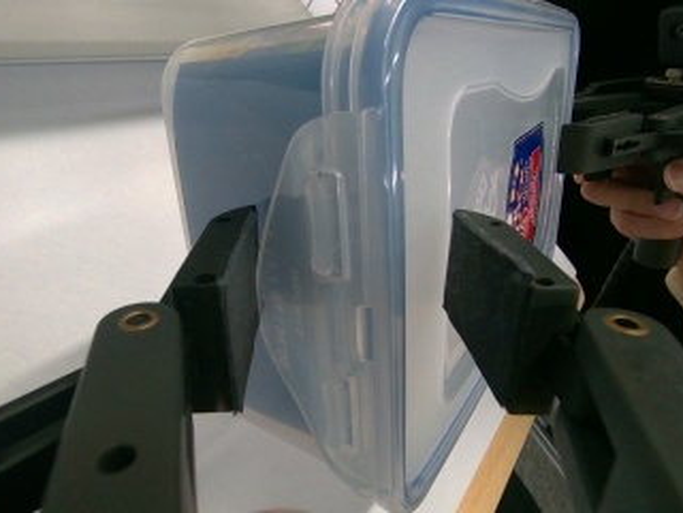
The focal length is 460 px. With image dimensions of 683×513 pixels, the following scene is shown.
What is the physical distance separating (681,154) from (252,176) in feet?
0.70

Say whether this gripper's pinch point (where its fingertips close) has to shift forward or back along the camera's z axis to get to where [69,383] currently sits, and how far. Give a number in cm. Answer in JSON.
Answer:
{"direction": "back", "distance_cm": 3.7}

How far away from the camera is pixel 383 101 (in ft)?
0.30

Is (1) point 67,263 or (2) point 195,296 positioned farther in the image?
(1) point 67,263

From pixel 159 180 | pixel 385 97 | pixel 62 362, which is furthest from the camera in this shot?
pixel 159 180

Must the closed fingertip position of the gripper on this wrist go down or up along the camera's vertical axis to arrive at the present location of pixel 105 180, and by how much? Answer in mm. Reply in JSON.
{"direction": "up", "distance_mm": 32}

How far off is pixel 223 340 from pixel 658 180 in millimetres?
266

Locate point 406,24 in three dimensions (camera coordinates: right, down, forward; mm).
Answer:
(13, -47, 93)

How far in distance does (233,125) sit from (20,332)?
113mm

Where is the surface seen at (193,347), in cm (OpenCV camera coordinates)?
(-2.6, 1.6, 8.1)

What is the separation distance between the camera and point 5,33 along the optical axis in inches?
8.64

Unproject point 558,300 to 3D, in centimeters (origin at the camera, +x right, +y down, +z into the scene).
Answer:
(3.6, 0.7, 7.8)

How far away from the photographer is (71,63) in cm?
23.9

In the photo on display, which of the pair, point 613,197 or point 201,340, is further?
point 613,197

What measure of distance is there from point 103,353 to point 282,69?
0.07 metres

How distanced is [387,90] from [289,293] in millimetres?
55

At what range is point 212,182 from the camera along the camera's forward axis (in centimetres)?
13.9

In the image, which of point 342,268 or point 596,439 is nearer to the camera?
point 596,439

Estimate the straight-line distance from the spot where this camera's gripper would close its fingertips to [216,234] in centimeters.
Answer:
2.9

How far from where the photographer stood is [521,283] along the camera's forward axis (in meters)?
0.08

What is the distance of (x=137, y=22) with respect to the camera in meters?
0.28

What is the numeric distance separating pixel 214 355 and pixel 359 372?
0.04 metres

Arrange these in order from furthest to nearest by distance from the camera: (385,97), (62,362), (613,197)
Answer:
(613,197)
(62,362)
(385,97)

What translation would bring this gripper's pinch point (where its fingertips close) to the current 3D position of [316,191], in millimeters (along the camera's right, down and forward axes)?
(-6, -10, -7)

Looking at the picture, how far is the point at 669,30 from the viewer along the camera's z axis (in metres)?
0.27

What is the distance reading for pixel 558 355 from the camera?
0.266ft

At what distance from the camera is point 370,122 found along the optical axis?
9.1 cm
